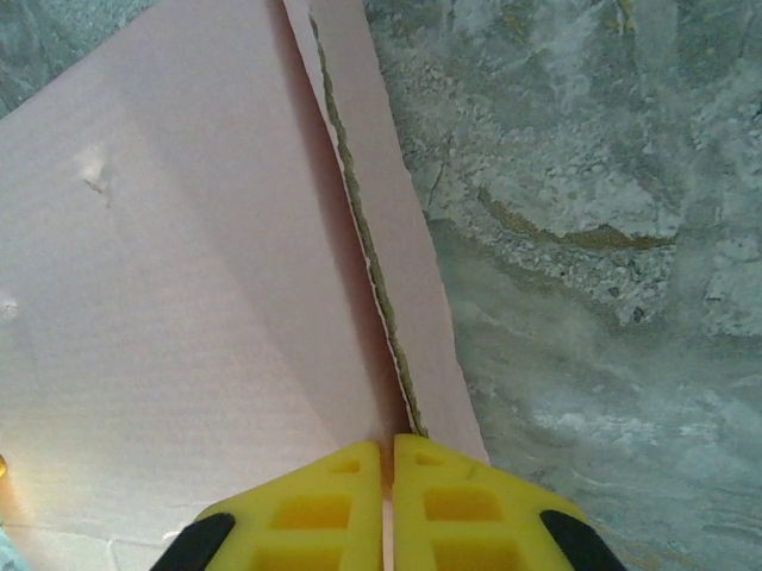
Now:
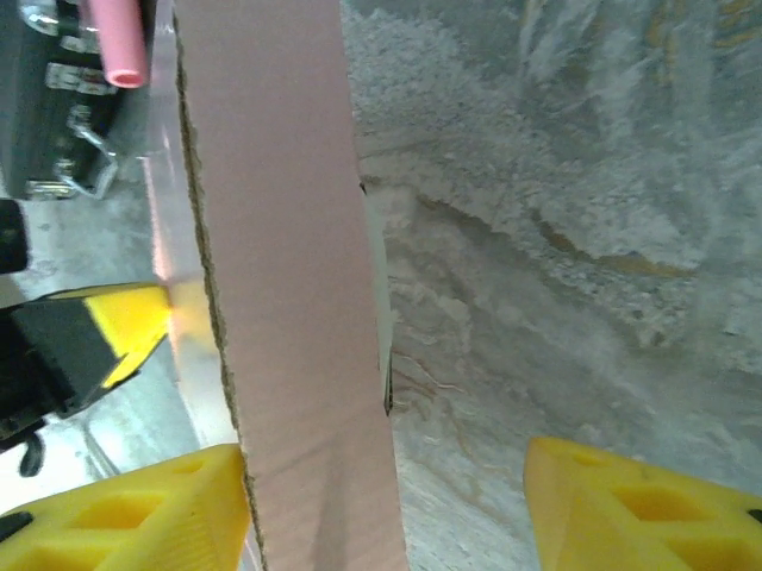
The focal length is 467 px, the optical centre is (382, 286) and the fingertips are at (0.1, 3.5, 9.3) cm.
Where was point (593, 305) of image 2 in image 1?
[562, 288]
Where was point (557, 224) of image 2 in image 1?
[511, 203]
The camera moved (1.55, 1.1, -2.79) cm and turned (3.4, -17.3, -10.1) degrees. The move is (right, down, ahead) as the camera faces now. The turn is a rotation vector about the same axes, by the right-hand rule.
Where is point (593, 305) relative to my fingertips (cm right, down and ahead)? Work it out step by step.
Match in image 1: (562, 288)
Lens distortion: small
Corrected for the turn = (562, 288) rotated by (-3.4, 17.3, 10.1) degrees = (746, 371)
Parallax in x = 746 - 593 = 153 px
Pixels from centre = 746 - 382 = 364 px
Depth = (focal length · move right - pixels from centre · move ahead) / parallax = (467 · 1.55 - 364 · (-2.79)) / 153 = (723.85 - (-1015.56)) / 153 = 1739.41 / 153 = 11.4 cm
Right of the camera = (x - centre x) · depth / focal length = (593 - 382) · 11.4 / 467 = 5.2 cm
Down from the camera = (y - centre y) · depth / focal length = (305 - 286) · 11.4 / 467 = 0.5 cm
From the fingertips = (right, down, depth) - fingertips = (5.2, 0.5, 11.4) - (0.1, 3.5, 9.3) = (5.1, -3.0, 2.1) cm
Between the fingers? no
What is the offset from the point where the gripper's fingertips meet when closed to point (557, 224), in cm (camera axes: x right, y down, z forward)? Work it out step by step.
Match in image 1: (511, 203)
Lens distortion: small
Corrected for the turn = (511, 203) rotated by (-3.4, 17.3, 10.1) degrees = (693, 262)
Parallax in x = 693 - 557 = 136 px
Pixels from centre = 693 - 382 = 311 px
Depth = (focal length · move right - pixels from centre · move ahead) / parallax = (467 · 1.55 - 311 · (-2.79)) / 136 = (723.85 - (-867.69)) / 136 = 1591.54 / 136 = 11.7 cm
Right of the camera = (x - centre x) · depth / focal length = (557 - 382) · 11.7 / 467 = 4.4 cm
Down from the camera = (y - centre y) · depth / focal length = (224 - 286) · 11.7 / 467 = -1.6 cm
From the fingertips = (right, down, depth) - fingertips = (4.4, -1.6, 11.7) - (0.1, 3.5, 9.3) = (4.3, -5.1, 2.4) cm
Between the fingers? no
